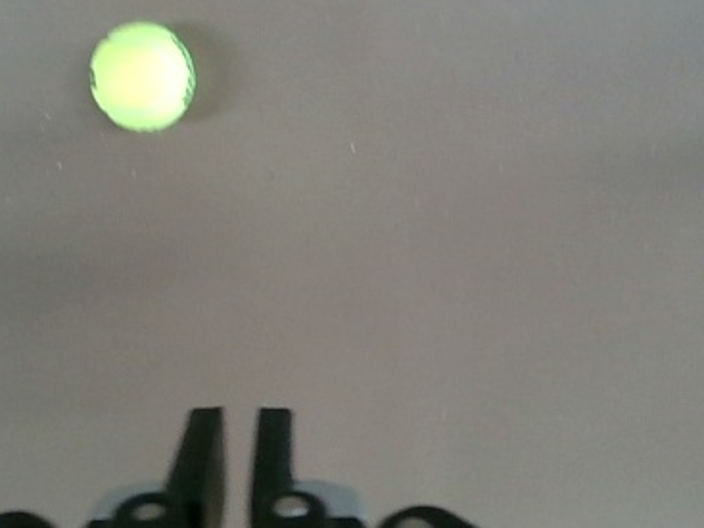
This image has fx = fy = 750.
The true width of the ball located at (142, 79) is 68 millimetres.
